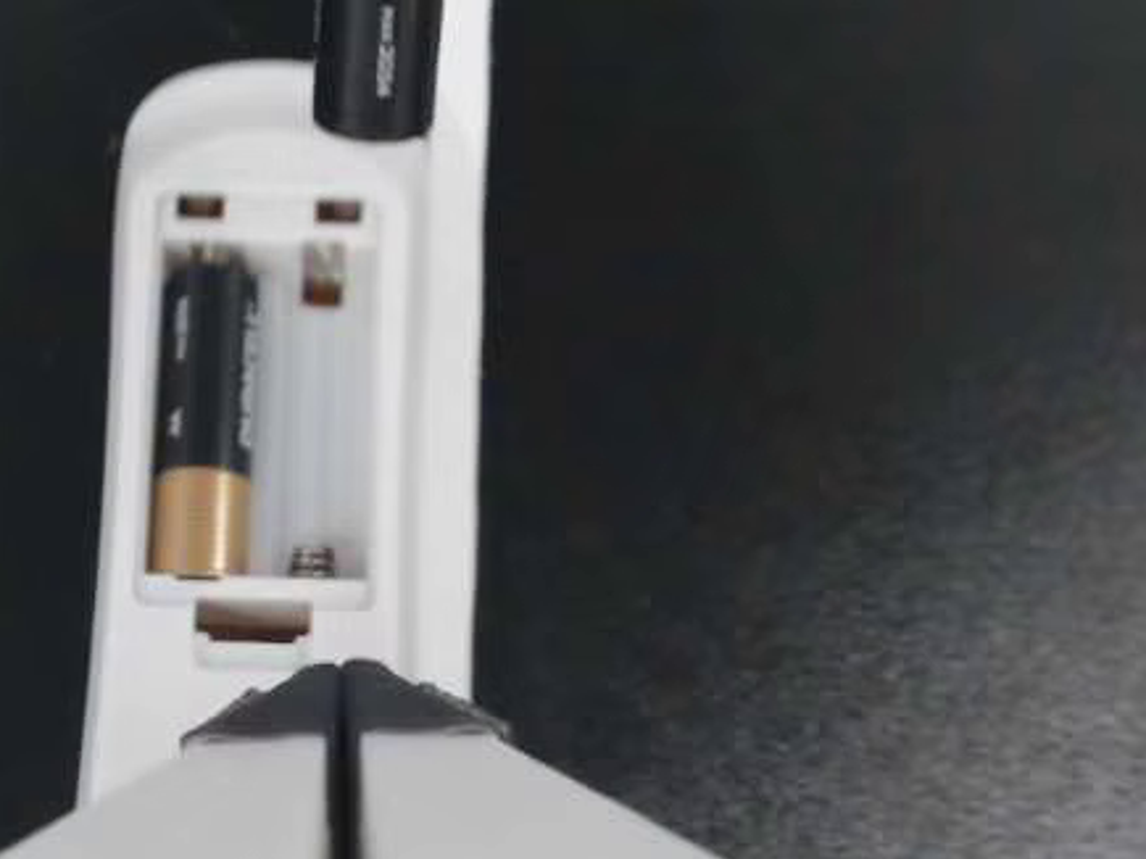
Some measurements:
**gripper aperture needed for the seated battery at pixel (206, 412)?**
14 mm

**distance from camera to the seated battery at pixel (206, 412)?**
232 mm

